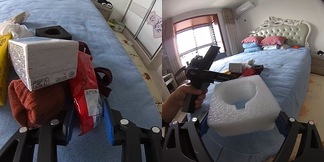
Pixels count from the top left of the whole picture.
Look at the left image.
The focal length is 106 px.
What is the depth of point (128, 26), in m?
1.778
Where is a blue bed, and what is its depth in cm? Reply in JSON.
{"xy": [63, 5], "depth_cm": 46.9}
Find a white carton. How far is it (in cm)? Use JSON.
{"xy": [44, 61], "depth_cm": 7.6}
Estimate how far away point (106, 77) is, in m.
0.157
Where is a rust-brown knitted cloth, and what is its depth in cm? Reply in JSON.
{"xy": [37, 104], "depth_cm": 8.1}
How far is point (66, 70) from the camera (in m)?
0.097
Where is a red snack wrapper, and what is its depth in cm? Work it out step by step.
Position in the image: (87, 88)
Edges: (71, 94), (98, 89)
Apparent size = √((98 - 71)² + (94 - 89)²) = 27 px
Physical size ≈ 3.0 cm
Depth = focal length × physical size / apparent size = 106 × 3.0 / 27 = 11.8 cm
